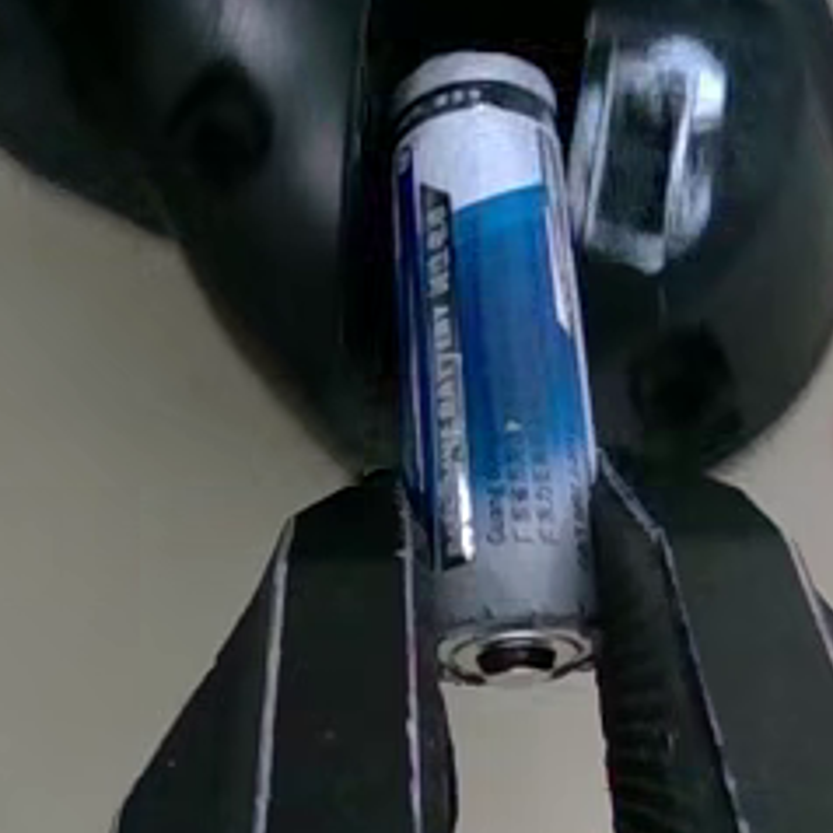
The span of the battery at pixel (498, 446) from edge to edge is 1.3 centimetres.
